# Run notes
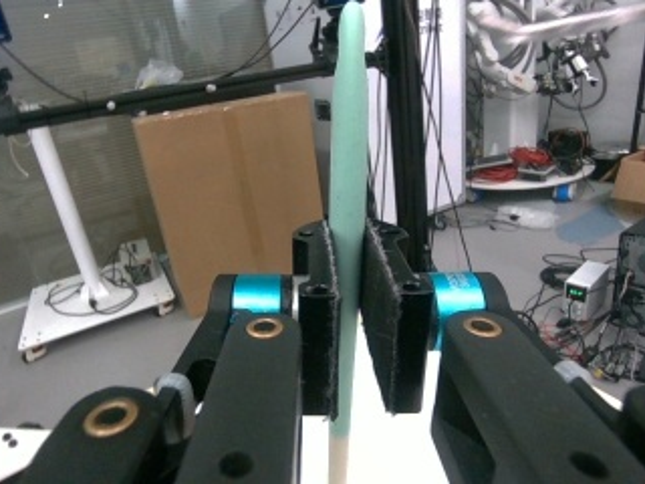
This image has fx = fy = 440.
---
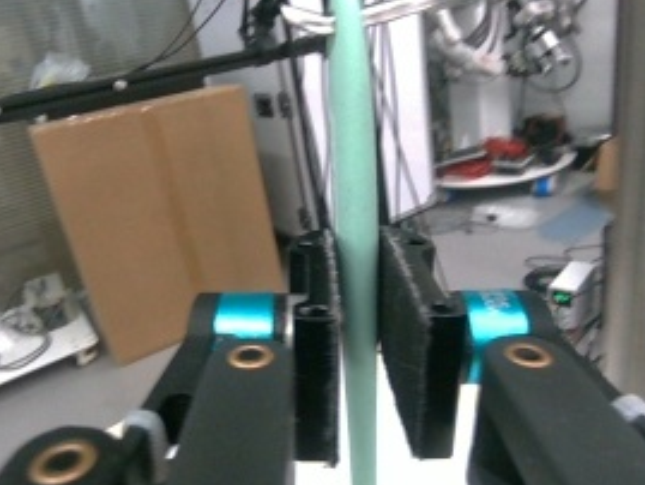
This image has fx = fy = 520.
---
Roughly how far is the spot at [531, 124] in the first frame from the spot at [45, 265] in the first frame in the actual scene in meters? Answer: approximately 3.05 meters
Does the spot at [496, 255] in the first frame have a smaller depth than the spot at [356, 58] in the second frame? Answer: no
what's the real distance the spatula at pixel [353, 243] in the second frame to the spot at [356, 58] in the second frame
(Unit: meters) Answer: approximately 0.03 meters
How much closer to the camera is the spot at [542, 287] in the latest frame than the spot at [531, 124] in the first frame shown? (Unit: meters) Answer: 0.98 meters
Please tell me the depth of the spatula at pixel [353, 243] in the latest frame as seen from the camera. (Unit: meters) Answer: approximately 0.10 meters
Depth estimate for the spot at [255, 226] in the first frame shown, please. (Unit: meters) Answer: approximately 1.95 meters
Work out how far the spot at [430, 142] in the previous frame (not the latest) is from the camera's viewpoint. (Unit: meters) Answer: approximately 2.29 meters
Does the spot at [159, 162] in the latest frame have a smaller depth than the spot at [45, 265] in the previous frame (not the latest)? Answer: yes
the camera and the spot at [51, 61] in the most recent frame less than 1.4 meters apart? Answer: no
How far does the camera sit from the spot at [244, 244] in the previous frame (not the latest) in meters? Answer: approximately 1.95 meters
